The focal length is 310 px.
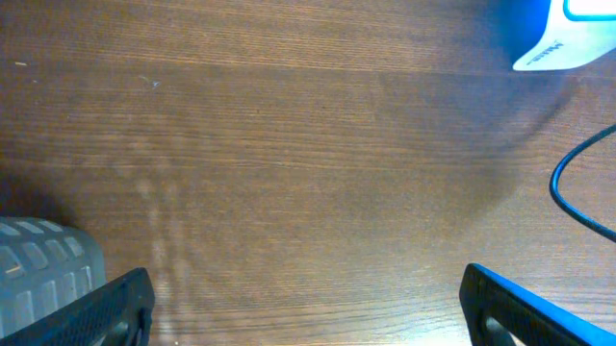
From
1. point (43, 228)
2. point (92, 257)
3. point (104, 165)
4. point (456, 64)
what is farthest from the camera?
point (456, 64)

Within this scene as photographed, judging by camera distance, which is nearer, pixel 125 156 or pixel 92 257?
pixel 92 257

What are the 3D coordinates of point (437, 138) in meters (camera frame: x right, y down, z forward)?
(0.138, -0.038, 0.335)

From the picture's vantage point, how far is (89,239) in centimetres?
28.5

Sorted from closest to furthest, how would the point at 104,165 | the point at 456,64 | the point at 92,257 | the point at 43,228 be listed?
the point at 43,228 < the point at 92,257 < the point at 104,165 < the point at 456,64

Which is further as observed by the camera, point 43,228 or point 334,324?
point 334,324

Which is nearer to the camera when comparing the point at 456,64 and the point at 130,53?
the point at 130,53

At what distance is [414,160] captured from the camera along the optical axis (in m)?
0.332

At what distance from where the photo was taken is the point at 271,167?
31.8 centimetres

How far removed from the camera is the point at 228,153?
1.032 feet

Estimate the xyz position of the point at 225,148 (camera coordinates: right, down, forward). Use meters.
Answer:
(-0.084, -0.026, 0.315)

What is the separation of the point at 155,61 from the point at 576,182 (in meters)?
0.472

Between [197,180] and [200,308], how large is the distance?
127 millimetres

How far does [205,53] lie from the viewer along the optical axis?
0.318 meters

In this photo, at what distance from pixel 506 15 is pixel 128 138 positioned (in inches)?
16.90

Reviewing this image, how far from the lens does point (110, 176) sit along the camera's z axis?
0.303 metres

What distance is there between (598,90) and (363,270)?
34.0cm

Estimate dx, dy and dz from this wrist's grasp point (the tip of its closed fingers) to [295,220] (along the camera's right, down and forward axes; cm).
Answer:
(-1.3, 1.4, 22.2)

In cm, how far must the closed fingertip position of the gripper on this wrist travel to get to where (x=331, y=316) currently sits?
24.8

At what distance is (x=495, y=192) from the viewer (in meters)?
0.338

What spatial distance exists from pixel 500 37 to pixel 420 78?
0.108 m

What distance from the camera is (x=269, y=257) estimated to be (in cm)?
31.3

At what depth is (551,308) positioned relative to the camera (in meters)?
0.069

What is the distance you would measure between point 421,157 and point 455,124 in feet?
0.177

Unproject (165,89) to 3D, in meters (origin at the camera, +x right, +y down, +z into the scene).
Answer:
(-0.145, -0.084, 0.312)

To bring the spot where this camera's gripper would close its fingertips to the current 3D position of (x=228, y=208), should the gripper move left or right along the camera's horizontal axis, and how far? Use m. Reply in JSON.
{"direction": "left", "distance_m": 0.079}

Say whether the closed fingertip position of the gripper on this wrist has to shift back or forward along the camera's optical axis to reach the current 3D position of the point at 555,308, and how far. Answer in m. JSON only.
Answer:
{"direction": "back", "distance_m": 0.026}
